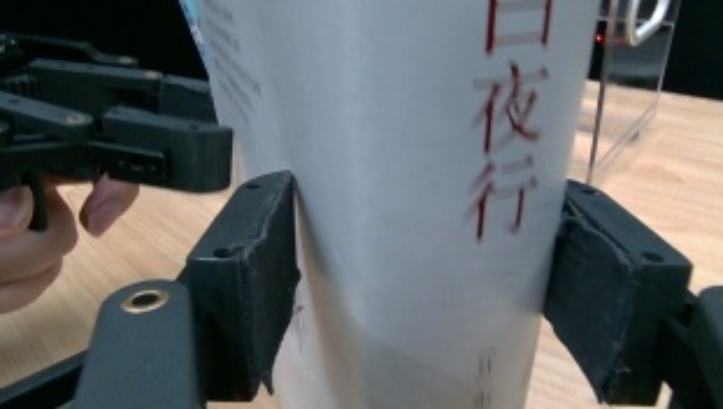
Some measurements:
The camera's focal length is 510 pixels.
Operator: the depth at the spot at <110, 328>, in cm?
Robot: 6.4 cm.
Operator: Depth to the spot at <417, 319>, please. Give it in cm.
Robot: 8.5 cm.
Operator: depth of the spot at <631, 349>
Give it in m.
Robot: 0.075 m.
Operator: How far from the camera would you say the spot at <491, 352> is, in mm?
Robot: 92 mm.
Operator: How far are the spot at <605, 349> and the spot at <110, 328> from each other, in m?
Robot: 0.072 m.
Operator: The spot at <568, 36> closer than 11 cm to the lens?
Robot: Yep.
